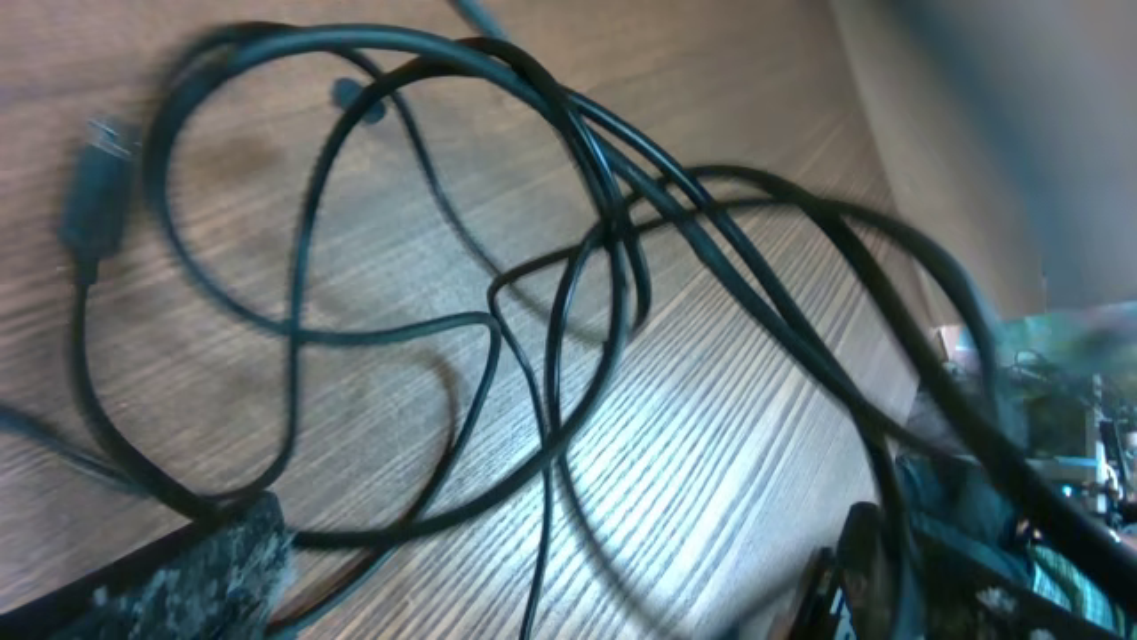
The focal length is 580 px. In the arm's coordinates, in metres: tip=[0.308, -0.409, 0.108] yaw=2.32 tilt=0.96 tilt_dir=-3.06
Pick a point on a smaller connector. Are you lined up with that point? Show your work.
Smaller connector: at (93, 228)
Spot straight below the gripper: (316, 494)
Error right in the picture ≈ -0.068 m
Error up in the picture ≈ 0.068 m
Picture right, in the arm's axes = (cos(yaw), sin(yaw)) = (cos(2.32), sin(2.32)) = (-0.681, 0.732)
Picture up, in the arm's axes = (-sin(yaw), cos(yaw)) = (-0.732, -0.681)
Move = error right × picture right + error up × picture up = -0.068 × (-0.681, 0.732) + 0.068 × (-0.732, -0.681) = (-0.003, -0.096) m
New position = tip + move = (0.308, -0.409) + (-0.003, -0.096) = (0.305, -0.505) m
Length of the move = √((-0.003)² + (-0.096)²) = 0.096 m
Lined up (within 0.02 m)? 0.096 ≥ 0.02, so no
